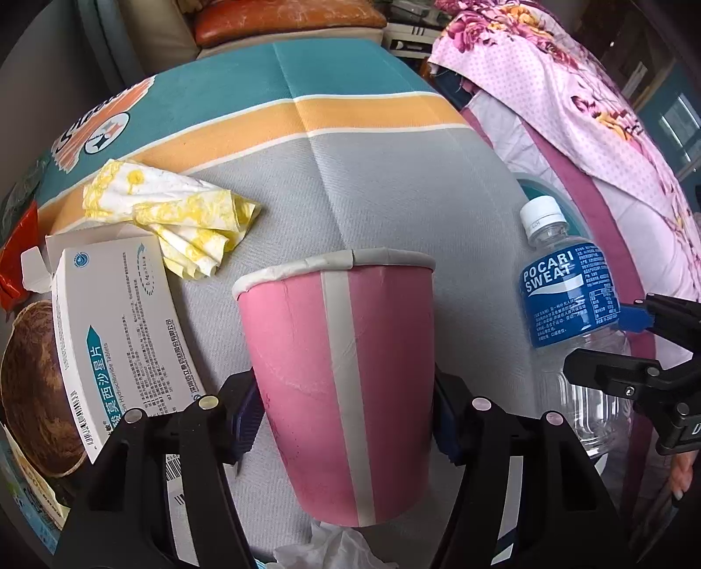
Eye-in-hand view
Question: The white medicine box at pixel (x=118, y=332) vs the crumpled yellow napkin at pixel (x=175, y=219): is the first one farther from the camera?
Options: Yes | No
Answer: No

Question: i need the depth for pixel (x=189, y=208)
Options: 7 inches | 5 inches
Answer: 5 inches

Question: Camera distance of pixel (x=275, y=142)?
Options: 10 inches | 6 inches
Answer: 6 inches

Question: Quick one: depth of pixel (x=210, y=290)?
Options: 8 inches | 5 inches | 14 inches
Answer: 5 inches

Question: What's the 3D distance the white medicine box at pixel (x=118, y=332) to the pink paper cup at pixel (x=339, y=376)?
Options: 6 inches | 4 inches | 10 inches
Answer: 4 inches

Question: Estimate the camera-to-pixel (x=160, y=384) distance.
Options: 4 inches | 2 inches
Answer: 4 inches

